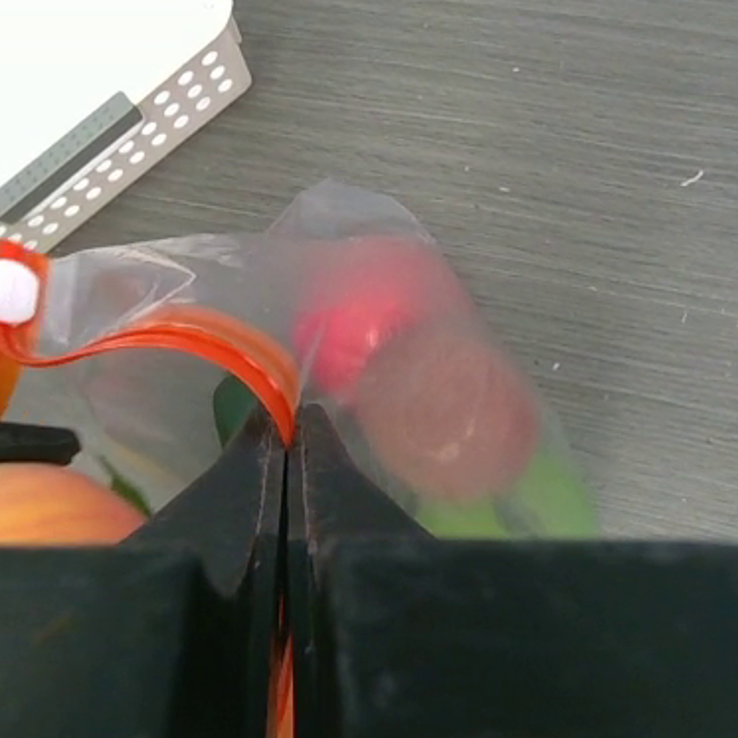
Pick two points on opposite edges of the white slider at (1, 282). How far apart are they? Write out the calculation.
Actual size ≈ 1.4 cm
Opposite edges: (1, 260), (1, 321)
Size in the image = 321 − 260 = 61 px
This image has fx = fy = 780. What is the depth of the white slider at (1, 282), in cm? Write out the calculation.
Distance from the camera = focal length × actual size / size in the image = 780 × 1.4 / 61 = 17.9 cm
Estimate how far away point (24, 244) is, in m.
0.400
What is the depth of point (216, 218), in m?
0.413
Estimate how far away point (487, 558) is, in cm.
3.5
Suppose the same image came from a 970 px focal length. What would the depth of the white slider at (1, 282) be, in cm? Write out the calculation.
Distance from the camera = focal length × actual size / size in the image = 970 × 1.4 / 61 = 22.3 cm
